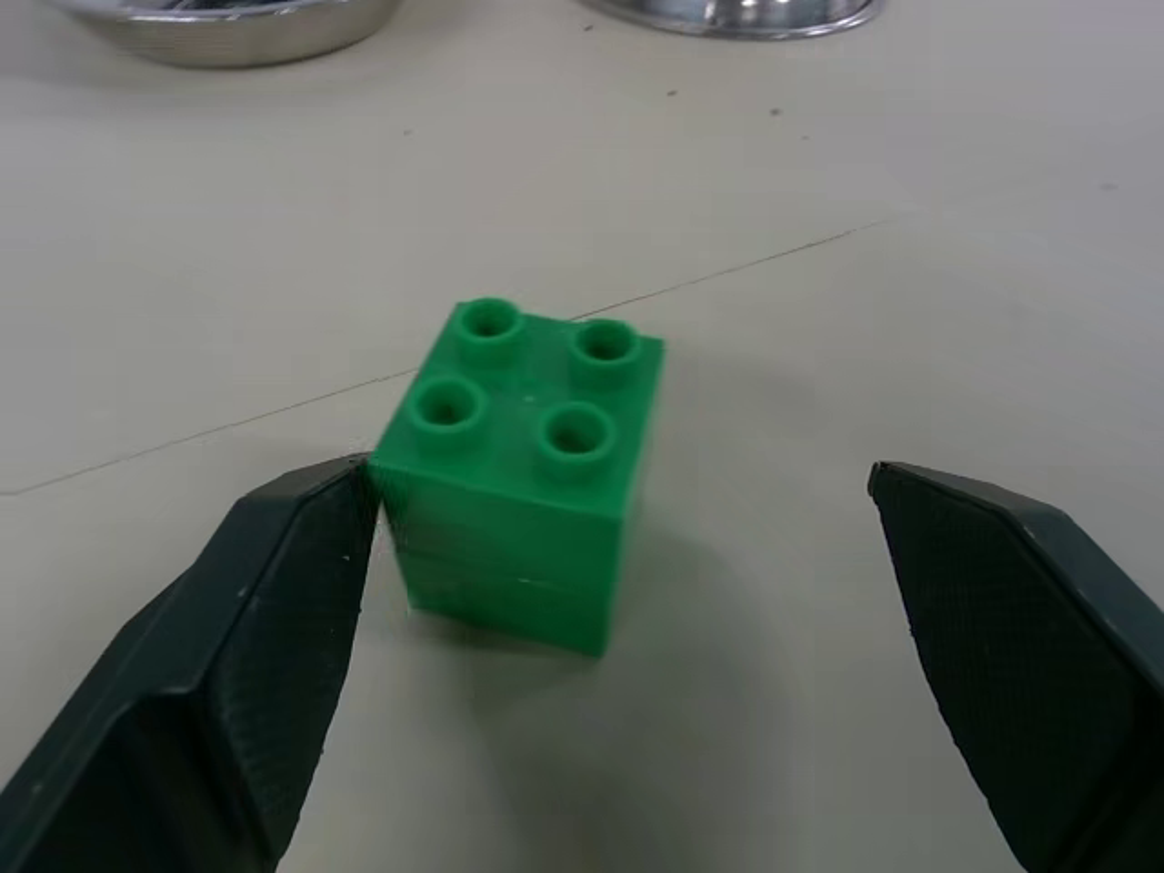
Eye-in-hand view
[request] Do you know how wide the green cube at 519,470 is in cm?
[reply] ~3.4 cm
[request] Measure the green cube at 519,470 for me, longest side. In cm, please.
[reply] ~5.0 cm
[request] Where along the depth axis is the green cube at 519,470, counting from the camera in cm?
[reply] ~9.3 cm
